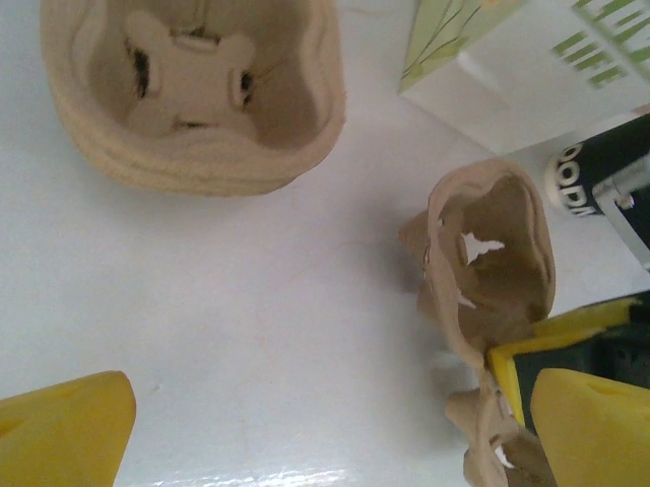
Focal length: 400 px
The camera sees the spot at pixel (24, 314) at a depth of 6.7 inches.
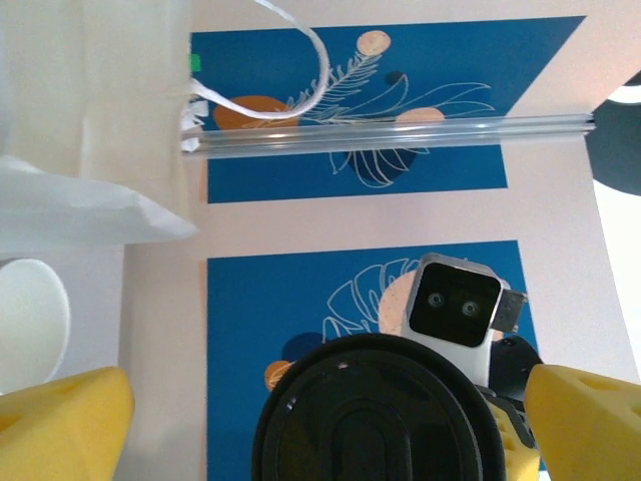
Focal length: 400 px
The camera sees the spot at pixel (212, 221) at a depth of 30.6 inches.
